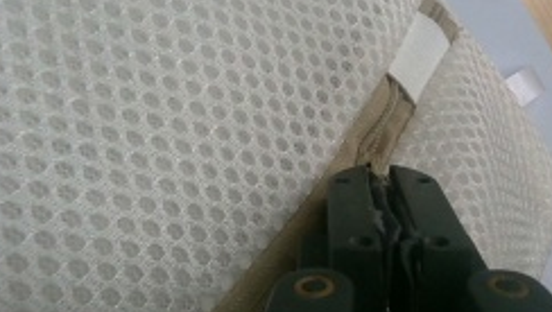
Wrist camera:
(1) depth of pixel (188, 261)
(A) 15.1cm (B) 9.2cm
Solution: (B)
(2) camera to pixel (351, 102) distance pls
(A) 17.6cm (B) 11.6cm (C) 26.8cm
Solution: (B)
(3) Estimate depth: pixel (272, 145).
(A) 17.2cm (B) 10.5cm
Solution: (B)
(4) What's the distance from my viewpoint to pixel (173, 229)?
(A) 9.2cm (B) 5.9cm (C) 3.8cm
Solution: (A)
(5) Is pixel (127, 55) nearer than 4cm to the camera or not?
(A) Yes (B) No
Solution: (B)
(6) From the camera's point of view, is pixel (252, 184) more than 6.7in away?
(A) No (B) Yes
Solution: (A)
